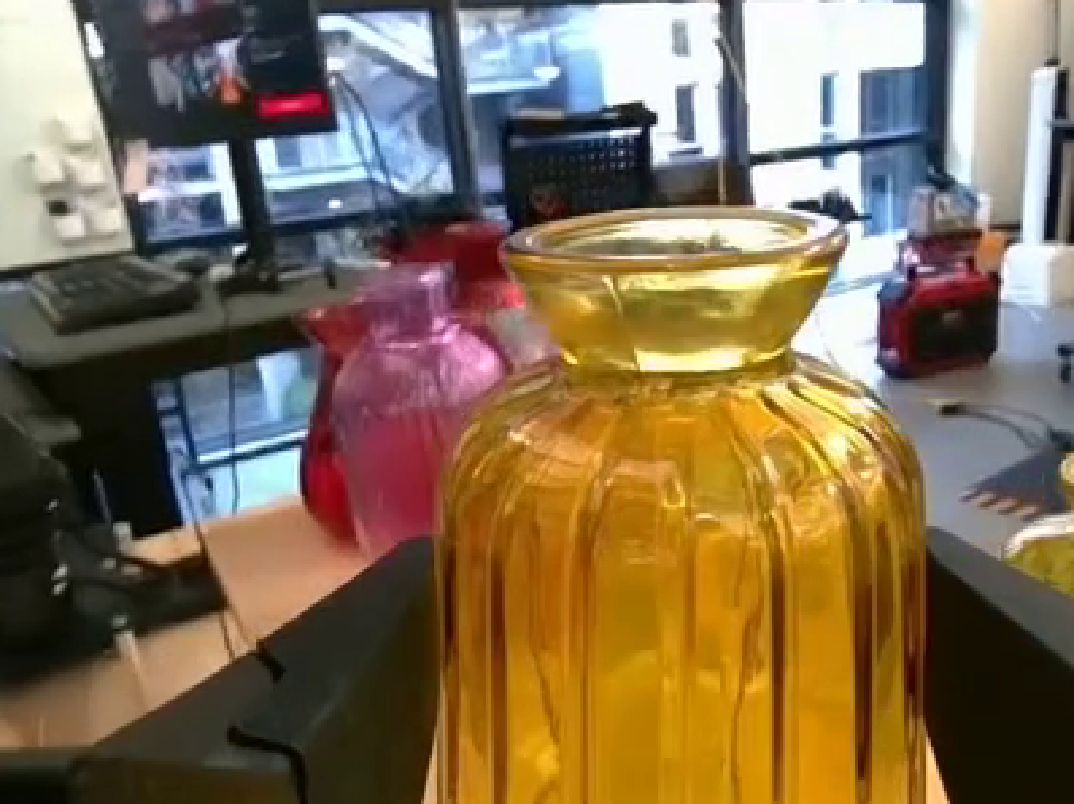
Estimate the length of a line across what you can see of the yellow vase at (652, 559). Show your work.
Physical span ≈ 5.0 cm
Edge pixels: (438, 561), (921, 557)
Apparent span = sqrt((921 - 438)^2 + (561 - 557)^2) = 483 px
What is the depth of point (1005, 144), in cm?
425.0
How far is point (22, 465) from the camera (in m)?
0.550
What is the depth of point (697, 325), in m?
0.082
